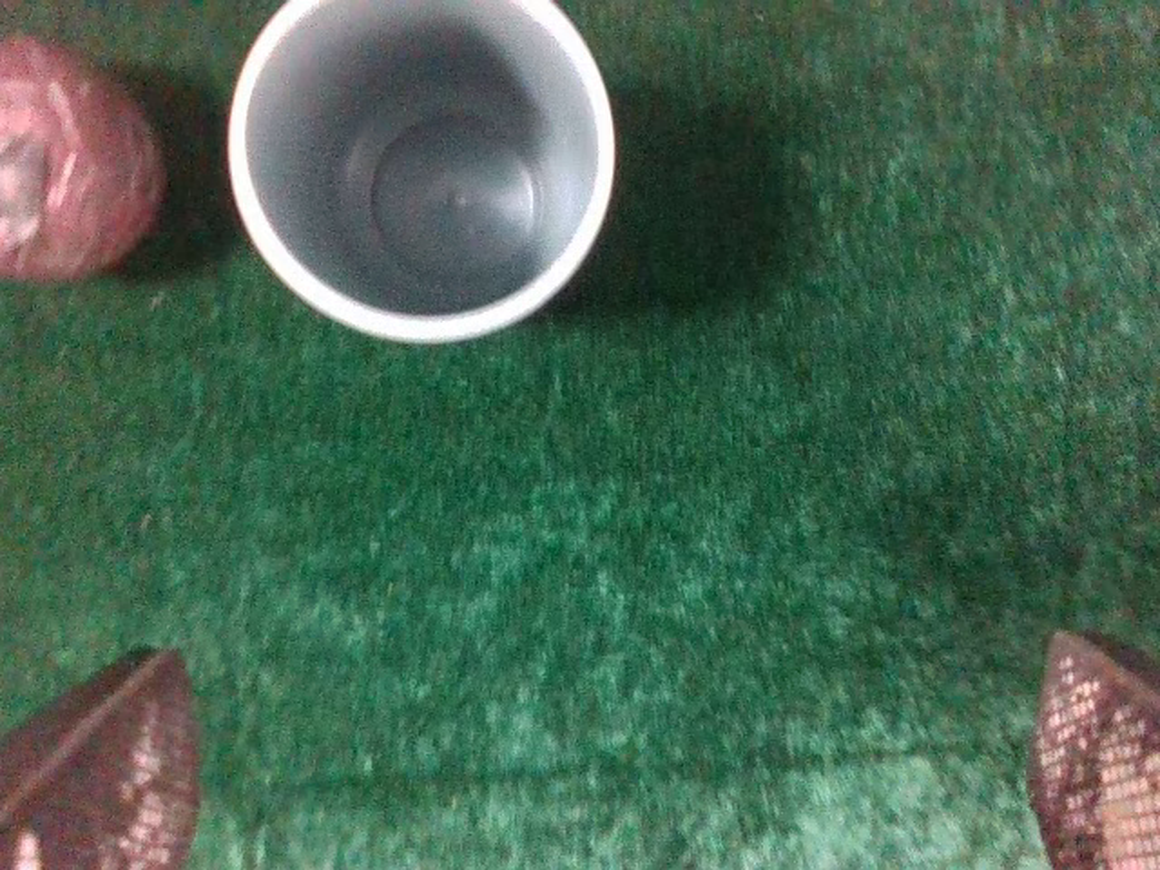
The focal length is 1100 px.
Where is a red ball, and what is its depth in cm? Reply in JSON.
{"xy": [64, 162], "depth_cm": 25.9}
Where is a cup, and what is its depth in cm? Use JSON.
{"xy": [421, 164], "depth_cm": 31.0}
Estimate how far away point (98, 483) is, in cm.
32.0
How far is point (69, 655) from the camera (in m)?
0.326
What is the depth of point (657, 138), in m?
0.318
